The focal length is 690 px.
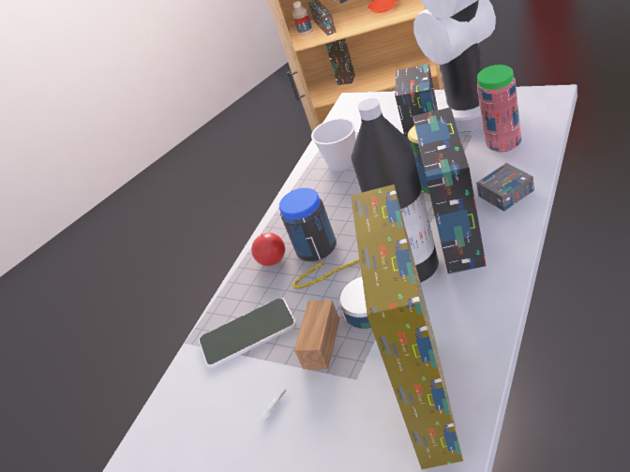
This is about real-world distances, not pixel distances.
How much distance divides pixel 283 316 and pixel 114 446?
1348 millimetres

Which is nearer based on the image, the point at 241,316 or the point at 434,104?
the point at 241,316

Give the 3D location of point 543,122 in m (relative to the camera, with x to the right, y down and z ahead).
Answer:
(0.440, -0.220, 1.309)

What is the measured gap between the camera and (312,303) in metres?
1.055

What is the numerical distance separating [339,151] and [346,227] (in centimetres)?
17.7

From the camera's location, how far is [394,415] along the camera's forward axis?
920 mm

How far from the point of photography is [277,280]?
1.187 m

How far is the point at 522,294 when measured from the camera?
1.009 metres

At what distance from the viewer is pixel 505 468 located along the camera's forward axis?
5.789 ft

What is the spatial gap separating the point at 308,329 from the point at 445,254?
0.241 m

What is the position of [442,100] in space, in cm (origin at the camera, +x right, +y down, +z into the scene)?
(26.3, -27.8, 140.0)

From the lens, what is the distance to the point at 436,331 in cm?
100.5

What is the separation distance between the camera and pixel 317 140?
1.375 meters

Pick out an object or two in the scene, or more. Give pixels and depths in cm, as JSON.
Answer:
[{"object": "box", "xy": [403, 326], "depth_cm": 67.8}, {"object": "phone", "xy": [247, 332], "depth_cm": 110.3}, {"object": "block", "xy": [317, 334], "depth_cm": 100.5}]

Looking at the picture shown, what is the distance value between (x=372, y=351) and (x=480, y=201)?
35.6 cm

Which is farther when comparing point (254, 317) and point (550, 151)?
point (550, 151)

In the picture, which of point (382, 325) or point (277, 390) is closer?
point (382, 325)

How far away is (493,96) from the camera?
1195 mm
